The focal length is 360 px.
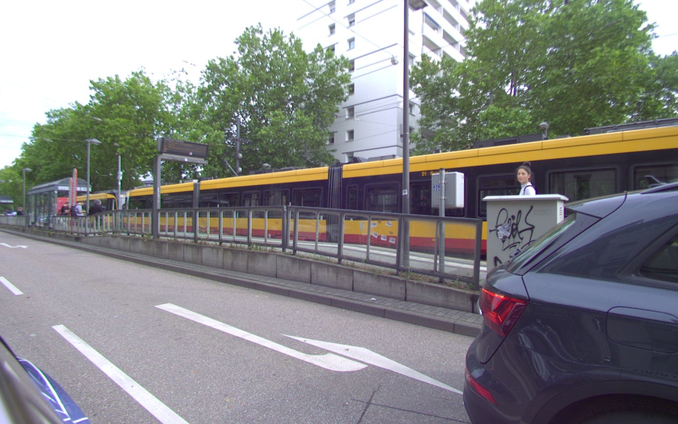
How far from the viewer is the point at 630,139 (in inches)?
328

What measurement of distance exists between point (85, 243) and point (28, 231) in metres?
13.4

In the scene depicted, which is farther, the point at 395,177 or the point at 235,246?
the point at 395,177

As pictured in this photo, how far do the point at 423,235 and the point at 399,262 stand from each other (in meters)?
5.44

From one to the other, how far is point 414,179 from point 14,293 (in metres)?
10.4

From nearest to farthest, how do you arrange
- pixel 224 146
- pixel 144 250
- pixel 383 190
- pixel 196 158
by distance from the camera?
pixel 144 250 → pixel 196 158 → pixel 383 190 → pixel 224 146

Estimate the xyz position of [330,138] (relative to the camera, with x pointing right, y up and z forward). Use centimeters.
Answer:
(-110, 922, 4620)

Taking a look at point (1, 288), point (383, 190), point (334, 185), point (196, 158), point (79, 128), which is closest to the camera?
point (1, 288)

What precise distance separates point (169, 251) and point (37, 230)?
19.4 meters

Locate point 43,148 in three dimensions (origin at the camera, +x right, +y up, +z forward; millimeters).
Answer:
(-48217, 10059, 58184)

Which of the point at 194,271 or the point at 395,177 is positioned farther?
the point at 395,177

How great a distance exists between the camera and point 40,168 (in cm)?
5891

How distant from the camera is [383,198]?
15538mm

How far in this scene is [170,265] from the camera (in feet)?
30.8

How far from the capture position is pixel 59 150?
47898mm

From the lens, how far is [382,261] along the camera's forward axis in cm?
647

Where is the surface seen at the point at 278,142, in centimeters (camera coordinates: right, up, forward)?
(-597, 666, 3542)

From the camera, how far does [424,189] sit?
44.0 ft

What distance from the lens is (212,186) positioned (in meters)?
20.2

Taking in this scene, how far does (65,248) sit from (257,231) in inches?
329

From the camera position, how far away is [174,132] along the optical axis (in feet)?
132

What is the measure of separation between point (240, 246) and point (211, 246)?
84cm

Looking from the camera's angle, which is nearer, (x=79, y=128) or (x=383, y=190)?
(x=383, y=190)
